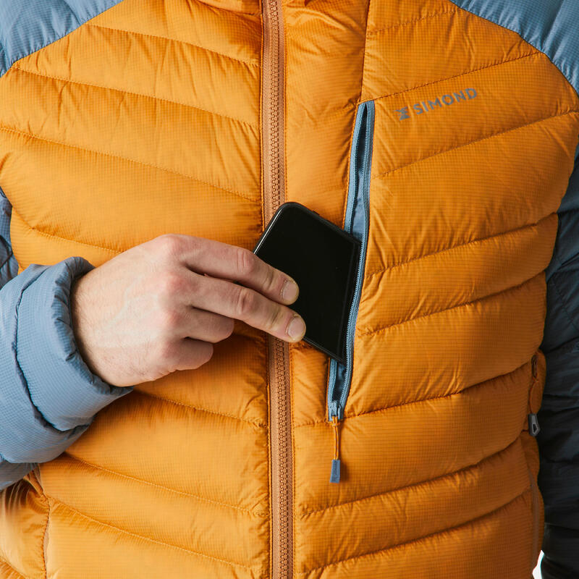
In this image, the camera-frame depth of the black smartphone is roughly 59.7 cm.
